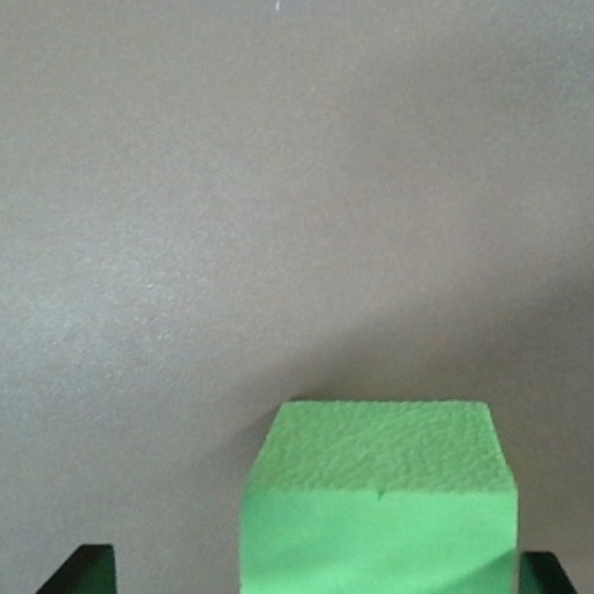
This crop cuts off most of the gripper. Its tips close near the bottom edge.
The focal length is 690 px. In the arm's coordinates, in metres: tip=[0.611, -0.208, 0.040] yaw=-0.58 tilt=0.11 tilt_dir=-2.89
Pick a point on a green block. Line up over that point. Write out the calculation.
Green block: at (380, 506)
Going straight down, the gripper lands at: (317, 586)
Error right in the picture ≈ 0.017 m
Error up in the picture ≈ 0.027 m
Picture right, in the arm's axes = (cos(yaw), sin(yaw)) = (cos(-0.58), sin(-0.58)) = (0.836, -0.548)
Picture up, in the arm's axes = (-sin(yaw), cos(yaw)) = (0.548, 0.836)
Move = error right × picture right + error up × picture up = 0.017 × (0.836, -0.548) + 0.027 × (0.548, 0.836) = (0.029, 0.013) m
Goal = tip + move = (0.611, -0.208) + (0.029, 0.013) = (0.640, -0.195) m
Distance to move = √(0.029² + 0.013²) = 0.032 m
Lined up already (within 0.02 m)? 0.032 ≥ 0.02, so no
